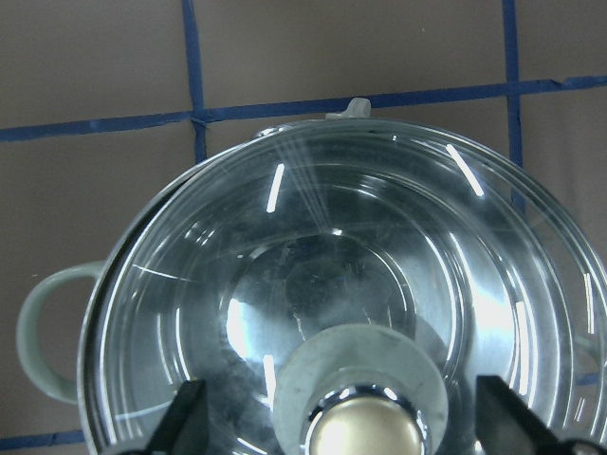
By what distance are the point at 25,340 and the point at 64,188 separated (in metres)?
0.15

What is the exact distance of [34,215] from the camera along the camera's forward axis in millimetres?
330

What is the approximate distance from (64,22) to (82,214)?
143 millimetres

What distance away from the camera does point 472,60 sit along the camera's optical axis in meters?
0.33

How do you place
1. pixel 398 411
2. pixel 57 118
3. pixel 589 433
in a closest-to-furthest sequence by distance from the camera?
pixel 398 411 < pixel 589 433 < pixel 57 118

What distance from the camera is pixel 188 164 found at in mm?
331

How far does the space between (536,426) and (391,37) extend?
0.29m

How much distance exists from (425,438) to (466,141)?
0.401ft

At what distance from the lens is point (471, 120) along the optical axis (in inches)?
13.26

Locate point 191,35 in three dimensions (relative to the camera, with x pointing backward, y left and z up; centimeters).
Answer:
(-32.5, 8.8, 14.1)

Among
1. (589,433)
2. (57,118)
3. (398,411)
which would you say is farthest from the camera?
(57,118)

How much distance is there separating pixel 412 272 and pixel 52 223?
26.8 cm

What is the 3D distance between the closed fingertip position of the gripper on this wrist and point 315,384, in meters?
0.01

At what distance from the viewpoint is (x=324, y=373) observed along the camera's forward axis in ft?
0.55

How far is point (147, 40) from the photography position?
324 mm

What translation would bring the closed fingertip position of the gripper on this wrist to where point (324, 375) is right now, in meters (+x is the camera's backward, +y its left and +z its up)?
(-0.006, 0.005, 0.003)

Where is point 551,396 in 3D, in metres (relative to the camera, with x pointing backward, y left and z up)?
(-0.216, -0.120, -0.085)

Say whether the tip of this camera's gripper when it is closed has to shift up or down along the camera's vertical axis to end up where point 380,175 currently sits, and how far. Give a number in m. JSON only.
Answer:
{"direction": "up", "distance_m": 0.085}

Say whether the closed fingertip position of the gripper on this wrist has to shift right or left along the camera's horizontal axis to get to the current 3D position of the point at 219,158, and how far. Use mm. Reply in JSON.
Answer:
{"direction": "left", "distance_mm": 51}

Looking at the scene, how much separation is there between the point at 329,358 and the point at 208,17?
10.68 inches

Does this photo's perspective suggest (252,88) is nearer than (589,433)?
No

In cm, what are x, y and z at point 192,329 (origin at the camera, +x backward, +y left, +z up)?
(-28.7, 7.7, -6.9)

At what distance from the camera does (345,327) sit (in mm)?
174

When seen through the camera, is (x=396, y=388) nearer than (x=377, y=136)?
Yes

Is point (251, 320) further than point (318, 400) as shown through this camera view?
Yes

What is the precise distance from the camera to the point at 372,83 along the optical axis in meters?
0.33

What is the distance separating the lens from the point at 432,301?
0.29m
